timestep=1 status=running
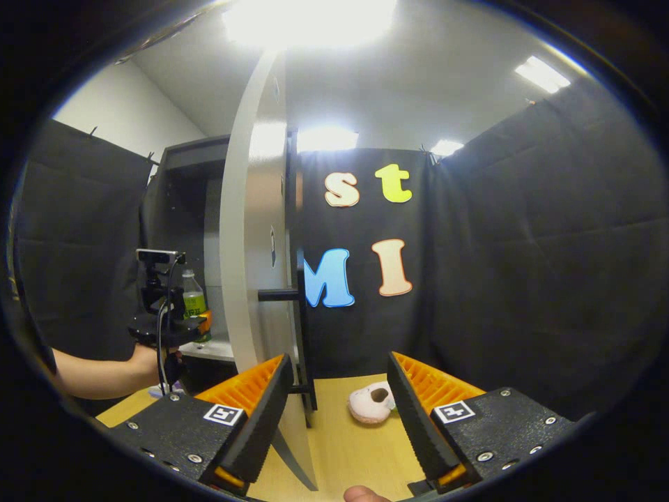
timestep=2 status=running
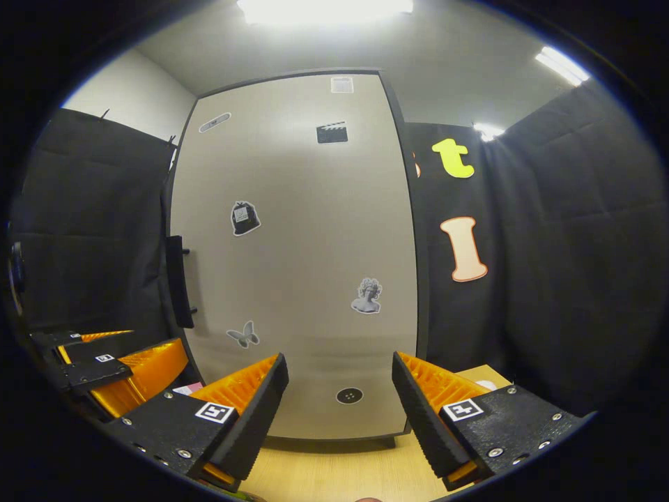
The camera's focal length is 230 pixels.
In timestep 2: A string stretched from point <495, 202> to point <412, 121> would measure 577 millimeters.
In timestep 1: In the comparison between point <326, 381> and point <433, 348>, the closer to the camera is point <326, 381>.
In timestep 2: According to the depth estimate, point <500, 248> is 783 millimeters from the camera.
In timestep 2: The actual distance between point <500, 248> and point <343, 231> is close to 890 millimeters.
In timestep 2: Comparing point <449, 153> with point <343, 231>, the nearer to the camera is point <343, 231>.
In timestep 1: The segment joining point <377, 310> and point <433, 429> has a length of 994 millimeters.
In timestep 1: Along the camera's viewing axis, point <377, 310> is 1006 millimeters out.
